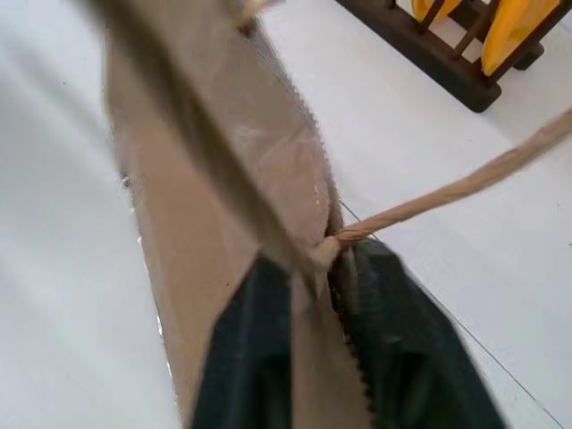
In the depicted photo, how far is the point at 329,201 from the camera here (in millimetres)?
86

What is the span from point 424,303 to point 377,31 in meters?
0.334

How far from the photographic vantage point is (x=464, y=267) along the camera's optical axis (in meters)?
0.246

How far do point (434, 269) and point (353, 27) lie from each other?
0.239 metres

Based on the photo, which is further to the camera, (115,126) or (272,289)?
(115,126)

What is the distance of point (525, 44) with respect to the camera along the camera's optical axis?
11.04 inches

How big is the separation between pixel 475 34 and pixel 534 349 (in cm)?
25.5

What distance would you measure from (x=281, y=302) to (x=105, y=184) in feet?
0.604

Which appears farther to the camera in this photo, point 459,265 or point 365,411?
point 459,265

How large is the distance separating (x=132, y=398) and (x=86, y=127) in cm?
16.7

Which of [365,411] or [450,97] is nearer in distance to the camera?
[365,411]

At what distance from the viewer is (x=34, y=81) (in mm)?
237

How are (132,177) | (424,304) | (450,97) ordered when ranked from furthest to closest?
(450,97) → (132,177) → (424,304)

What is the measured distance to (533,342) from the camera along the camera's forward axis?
233 mm

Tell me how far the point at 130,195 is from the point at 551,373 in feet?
0.947

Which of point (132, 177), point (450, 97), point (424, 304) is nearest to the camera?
point (424, 304)

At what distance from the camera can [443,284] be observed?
0.777ft

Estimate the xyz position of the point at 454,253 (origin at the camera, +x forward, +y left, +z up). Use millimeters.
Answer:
(248, -123, -28)

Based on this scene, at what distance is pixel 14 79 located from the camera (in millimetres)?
235

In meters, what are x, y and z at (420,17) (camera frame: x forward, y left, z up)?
(0.322, -0.129, 0.180)

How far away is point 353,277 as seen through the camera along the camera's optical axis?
73 millimetres

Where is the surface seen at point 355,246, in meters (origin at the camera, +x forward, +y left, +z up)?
(0.077, -0.016, -0.007)

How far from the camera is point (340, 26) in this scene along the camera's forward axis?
332 millimetres
